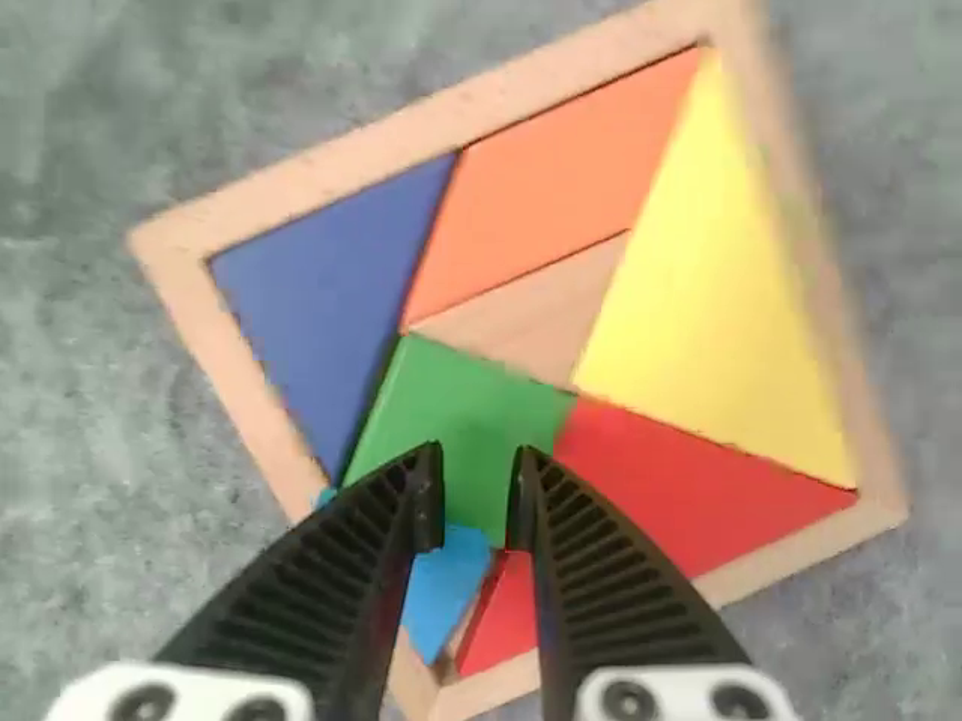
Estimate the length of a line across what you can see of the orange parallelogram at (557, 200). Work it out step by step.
True size: about 2.7 cm
Edges: (523, 122), (579, 250)
Apparent size = sqrt((579 - 523)^2 + (250 - 122)^2) = 140 px
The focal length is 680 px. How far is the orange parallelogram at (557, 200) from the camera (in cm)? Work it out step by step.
Depth = focal length * true size / apparent size = 680 * 2.7 / 140 = 13.1 cm
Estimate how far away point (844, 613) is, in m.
0.17
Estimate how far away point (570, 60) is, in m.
0.13
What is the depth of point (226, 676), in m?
0.07
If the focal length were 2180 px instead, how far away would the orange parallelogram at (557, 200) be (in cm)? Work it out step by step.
Depth = focal length * true size / apparent size = 2180 * 2.7 / 140 = 42.0 cm
